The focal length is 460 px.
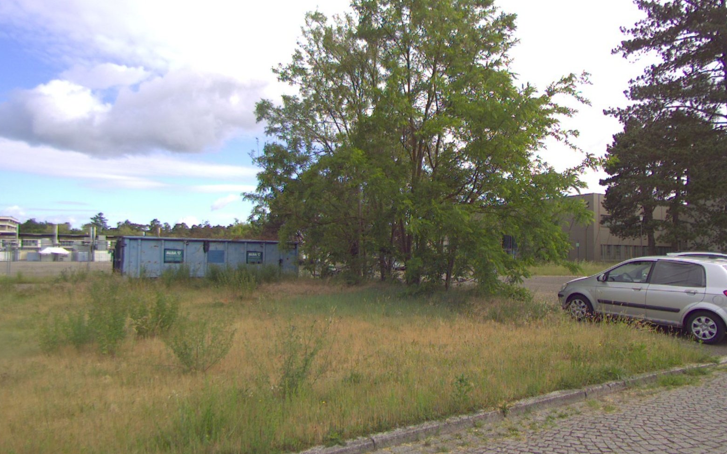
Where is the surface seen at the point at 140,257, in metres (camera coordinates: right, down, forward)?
(-7.82, 1.06, 16.31)

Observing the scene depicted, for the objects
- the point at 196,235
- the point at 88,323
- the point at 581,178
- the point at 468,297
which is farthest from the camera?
the point at 196,235

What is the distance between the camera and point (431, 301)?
10.9 meters

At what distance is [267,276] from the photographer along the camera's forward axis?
16030mm

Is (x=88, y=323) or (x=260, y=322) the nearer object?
(x=88, y=323)

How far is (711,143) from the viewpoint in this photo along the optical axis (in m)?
20.6

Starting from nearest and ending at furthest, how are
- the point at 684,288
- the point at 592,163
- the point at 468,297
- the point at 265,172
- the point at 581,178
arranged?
the point at 684,288 → the point at 581,178 → the point at 468,297 → the point at 592,163 → the point at 265,172

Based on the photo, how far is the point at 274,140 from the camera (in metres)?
17.5

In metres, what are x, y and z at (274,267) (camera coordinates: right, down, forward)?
(-3.14, 1.37, 16.12)

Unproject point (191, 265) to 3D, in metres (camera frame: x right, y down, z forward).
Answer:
(-6.31, 1.36, 17.02)

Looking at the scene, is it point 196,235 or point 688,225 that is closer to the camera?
point 196,235

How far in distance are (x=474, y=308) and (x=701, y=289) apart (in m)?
4.31

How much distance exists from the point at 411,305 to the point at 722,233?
1897 inches

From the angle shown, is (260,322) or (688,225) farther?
(688,225)

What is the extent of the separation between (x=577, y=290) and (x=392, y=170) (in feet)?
17.3

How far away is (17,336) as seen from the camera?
25.5ft

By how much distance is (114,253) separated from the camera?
17.0m

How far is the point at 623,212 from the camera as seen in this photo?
5084 centimetres

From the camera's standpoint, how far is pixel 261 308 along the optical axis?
10.4 m

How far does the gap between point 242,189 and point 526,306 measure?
11777mm

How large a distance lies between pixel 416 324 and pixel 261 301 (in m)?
4.39

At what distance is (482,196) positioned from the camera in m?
12.5

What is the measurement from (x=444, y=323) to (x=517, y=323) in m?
1.53
